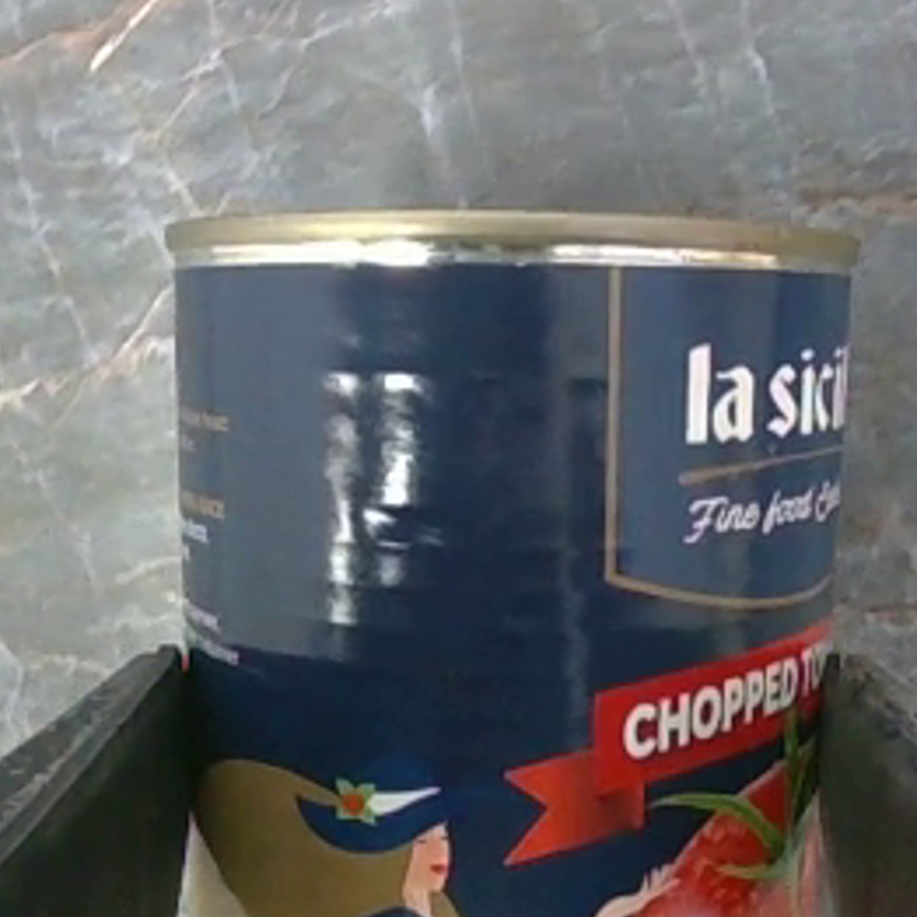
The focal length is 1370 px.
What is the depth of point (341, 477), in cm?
11.9
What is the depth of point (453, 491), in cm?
11.7
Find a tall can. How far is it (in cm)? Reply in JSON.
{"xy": [512, 463], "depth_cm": 11.7}
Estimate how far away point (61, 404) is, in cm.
21.0
